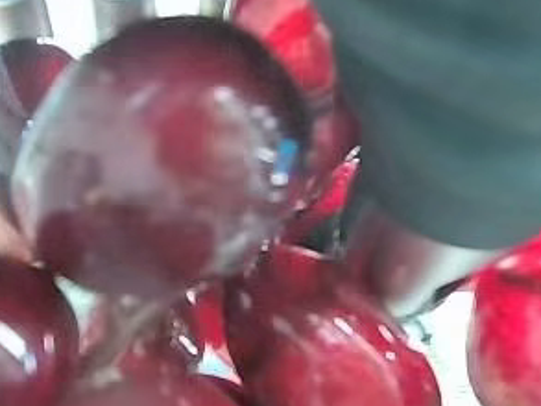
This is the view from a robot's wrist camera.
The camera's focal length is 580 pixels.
distance camera to the point at x=405, y=172: 9.1 cm
sensor-to-point at x=523, y=192 distance: 8.4 cm
the point at x=69, y=336 range from camera: 8.3 cm
depth reading for the point at x=152, y=95: 7.8 cm
